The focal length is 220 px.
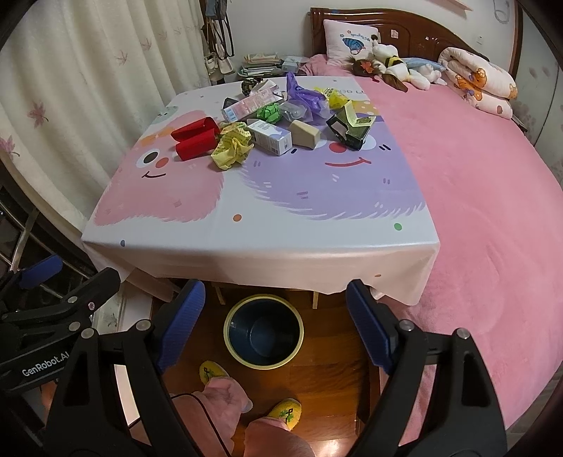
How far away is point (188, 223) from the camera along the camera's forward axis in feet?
1.098

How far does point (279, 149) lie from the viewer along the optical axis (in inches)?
15.16

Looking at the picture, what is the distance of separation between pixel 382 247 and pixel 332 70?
1357mm

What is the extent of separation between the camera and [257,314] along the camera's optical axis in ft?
2.525

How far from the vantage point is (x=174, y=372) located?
72.5 centimetres

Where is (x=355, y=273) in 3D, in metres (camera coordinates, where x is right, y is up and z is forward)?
(0.114, -0.074, 0.304)

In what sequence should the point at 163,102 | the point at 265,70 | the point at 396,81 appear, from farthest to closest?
the point at 265,70 → the point at 396,81 → the point at 163,102

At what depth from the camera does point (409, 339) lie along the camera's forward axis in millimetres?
72

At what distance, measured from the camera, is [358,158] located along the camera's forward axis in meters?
0.377

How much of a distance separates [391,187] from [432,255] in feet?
0.437

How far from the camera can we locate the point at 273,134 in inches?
14.90

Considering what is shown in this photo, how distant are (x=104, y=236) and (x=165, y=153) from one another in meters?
0.249

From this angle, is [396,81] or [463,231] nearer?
[463,231]

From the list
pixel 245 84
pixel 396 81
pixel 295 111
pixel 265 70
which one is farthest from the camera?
pixel 265 70

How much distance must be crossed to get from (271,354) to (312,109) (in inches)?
33.26

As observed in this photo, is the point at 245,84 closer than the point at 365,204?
No

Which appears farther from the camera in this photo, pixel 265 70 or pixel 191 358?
pixel 265 70

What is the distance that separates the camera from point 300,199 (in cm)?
33.9

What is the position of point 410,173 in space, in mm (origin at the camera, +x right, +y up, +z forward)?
(246, 96, 345)

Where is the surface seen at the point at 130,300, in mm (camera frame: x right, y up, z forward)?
(-601, -311, 683)

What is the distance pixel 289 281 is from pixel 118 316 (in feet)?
2.397

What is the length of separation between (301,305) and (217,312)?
0.378 meters

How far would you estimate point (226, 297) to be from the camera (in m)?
0.897
